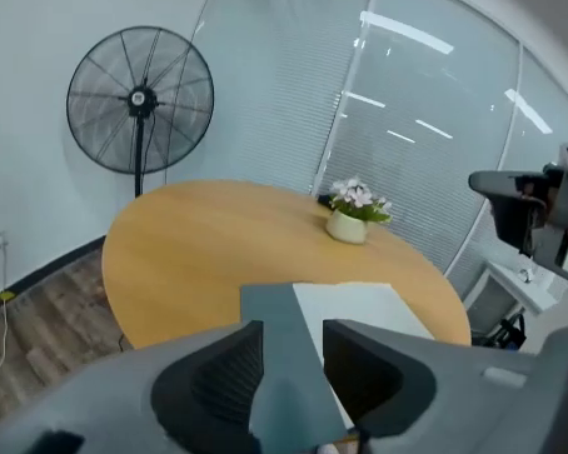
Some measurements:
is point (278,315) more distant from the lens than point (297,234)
no

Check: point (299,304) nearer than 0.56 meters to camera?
yes

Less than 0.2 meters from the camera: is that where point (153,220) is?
no

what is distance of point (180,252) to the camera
0.294 meters

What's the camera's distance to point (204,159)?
1.123 meters

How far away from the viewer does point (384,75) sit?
0.762 meters

